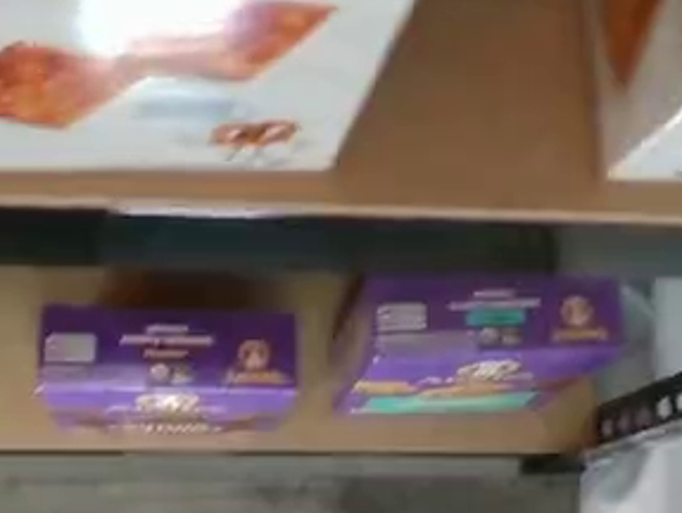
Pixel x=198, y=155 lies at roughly 30 cm from the camera.
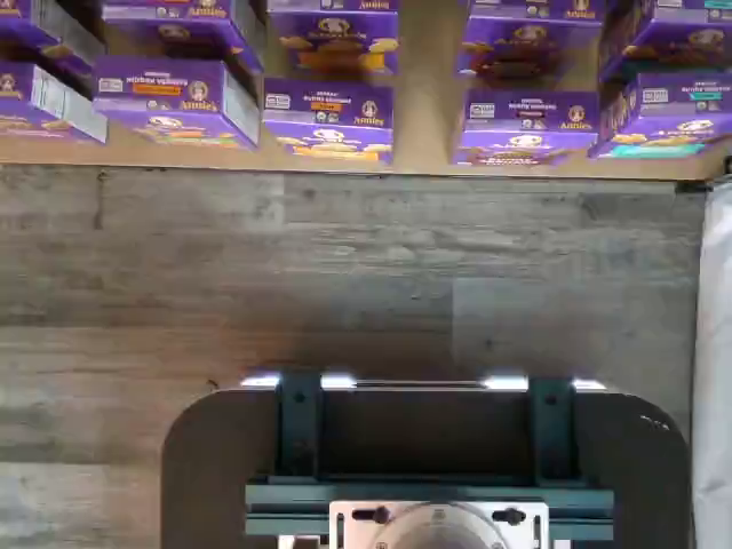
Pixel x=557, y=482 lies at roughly 61 cm from the camera.
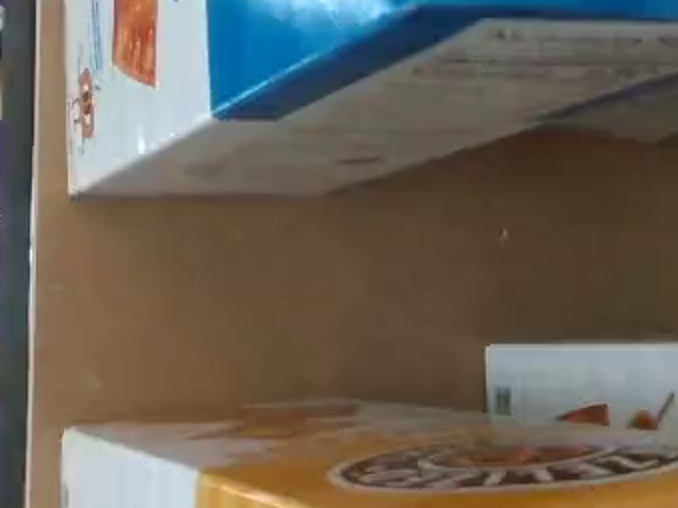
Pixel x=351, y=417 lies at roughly 27 cm from the camera.
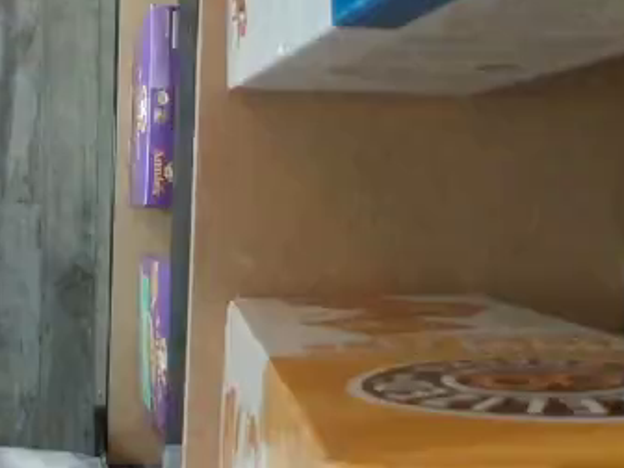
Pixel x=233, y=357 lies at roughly 30 cm from the camera.
